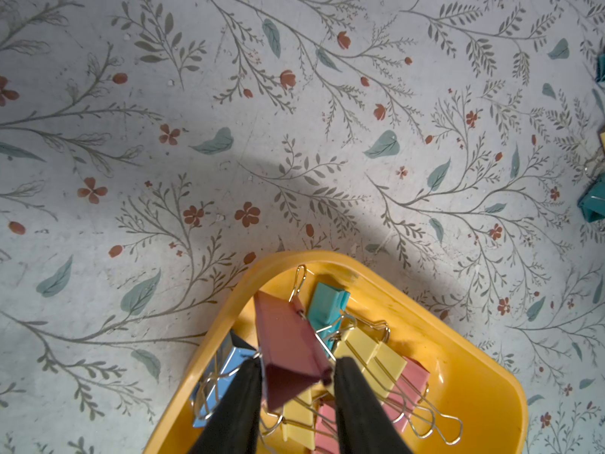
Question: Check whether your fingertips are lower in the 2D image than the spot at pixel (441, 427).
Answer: no

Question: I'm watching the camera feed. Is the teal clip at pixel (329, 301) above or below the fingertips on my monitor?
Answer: above

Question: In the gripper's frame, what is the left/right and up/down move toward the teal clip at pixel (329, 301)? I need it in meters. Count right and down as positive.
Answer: 0.025, 0.040

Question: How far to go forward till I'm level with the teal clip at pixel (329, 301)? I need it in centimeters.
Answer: 7.8

